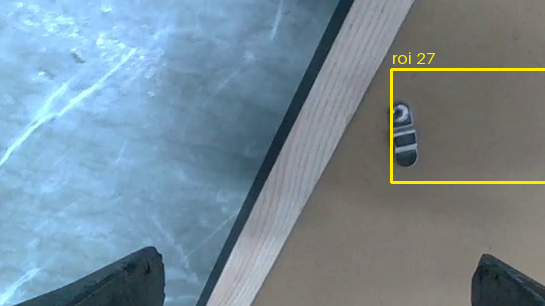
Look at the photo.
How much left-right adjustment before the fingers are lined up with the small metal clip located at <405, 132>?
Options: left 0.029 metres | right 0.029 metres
right 0.029 metres

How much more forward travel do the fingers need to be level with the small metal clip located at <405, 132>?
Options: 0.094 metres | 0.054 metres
0.054 metres

